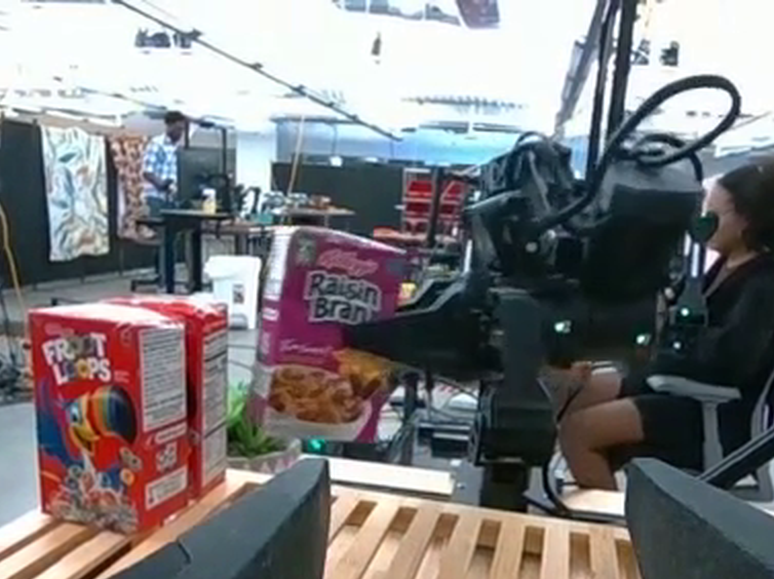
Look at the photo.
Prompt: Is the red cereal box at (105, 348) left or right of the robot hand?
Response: Left

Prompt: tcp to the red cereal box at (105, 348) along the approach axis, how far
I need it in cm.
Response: 24.0 cm

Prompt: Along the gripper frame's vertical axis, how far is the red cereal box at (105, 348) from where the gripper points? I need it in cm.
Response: 5.2 cm down

